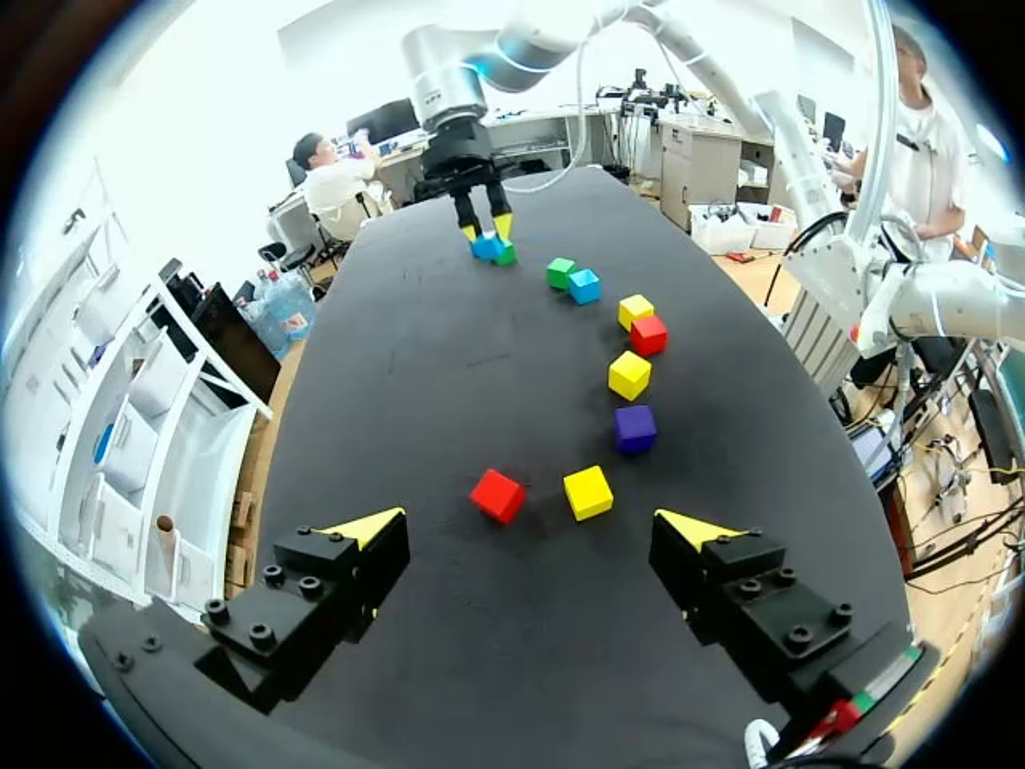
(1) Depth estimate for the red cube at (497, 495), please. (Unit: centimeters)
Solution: 25.5 centimeters.
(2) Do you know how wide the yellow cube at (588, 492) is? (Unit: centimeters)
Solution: 3.2 centimeters.
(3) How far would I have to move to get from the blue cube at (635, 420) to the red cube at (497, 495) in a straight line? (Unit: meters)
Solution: 0.130 meters.
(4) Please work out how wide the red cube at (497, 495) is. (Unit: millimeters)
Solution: 37 millimeters.
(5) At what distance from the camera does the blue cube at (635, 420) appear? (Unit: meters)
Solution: 0.276 meters.
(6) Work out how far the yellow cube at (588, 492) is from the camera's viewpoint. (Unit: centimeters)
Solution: 24.6 centimeters.
